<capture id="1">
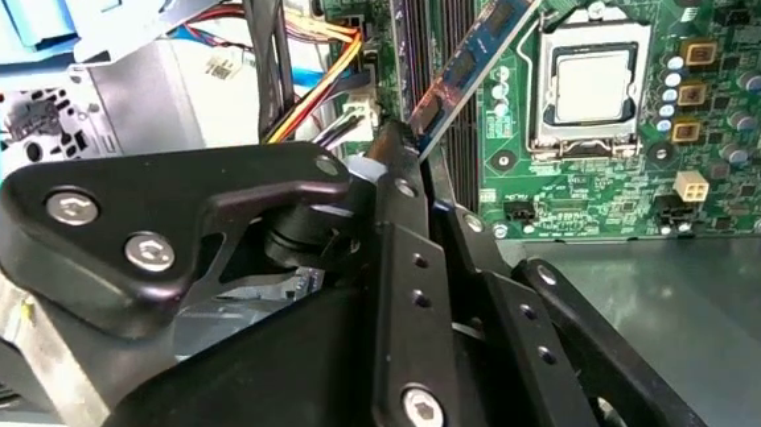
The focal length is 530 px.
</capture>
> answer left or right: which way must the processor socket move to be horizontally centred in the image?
left
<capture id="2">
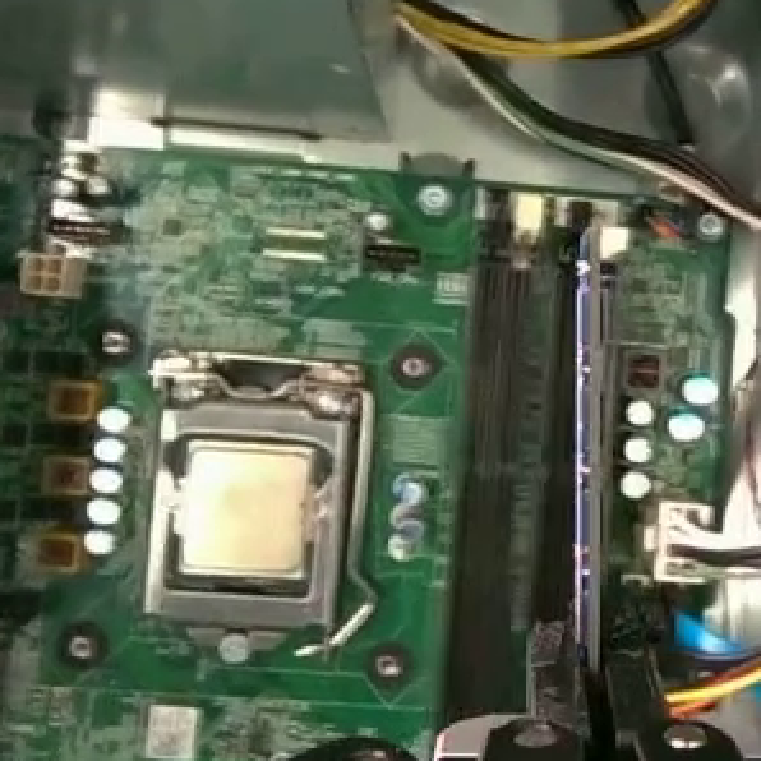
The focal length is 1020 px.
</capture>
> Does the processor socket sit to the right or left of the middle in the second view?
left
